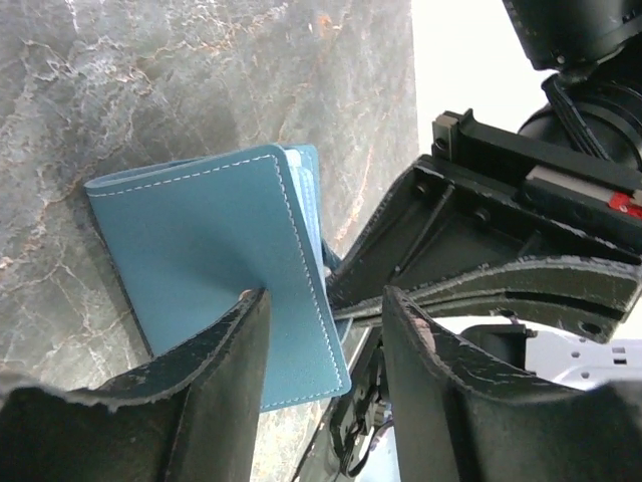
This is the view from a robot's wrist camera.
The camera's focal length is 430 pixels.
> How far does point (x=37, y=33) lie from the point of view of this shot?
12.5 centimeters
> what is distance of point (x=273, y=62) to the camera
24.0 centimeters
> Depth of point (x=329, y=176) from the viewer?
31.8 centimeters
